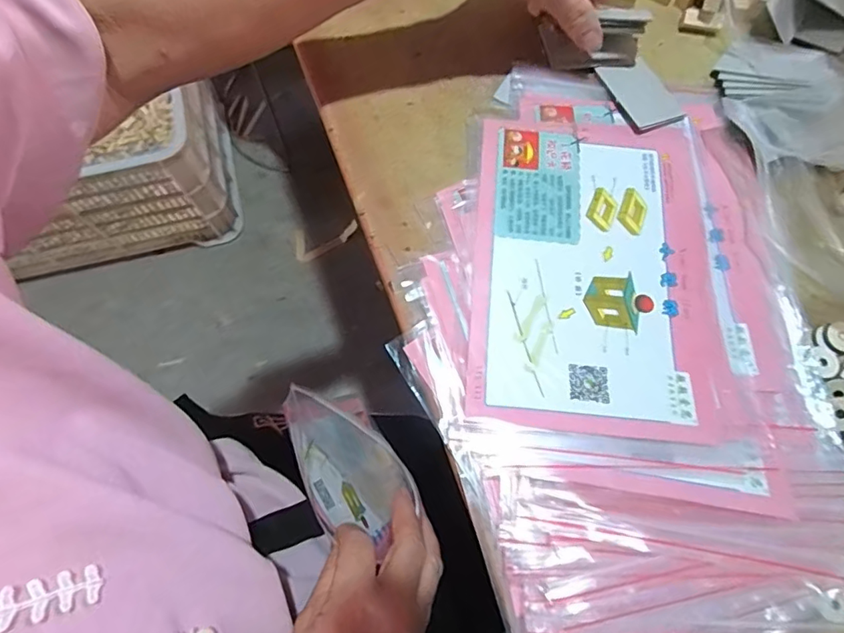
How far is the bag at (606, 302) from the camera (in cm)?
33.2
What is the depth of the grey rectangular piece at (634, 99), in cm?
38.5
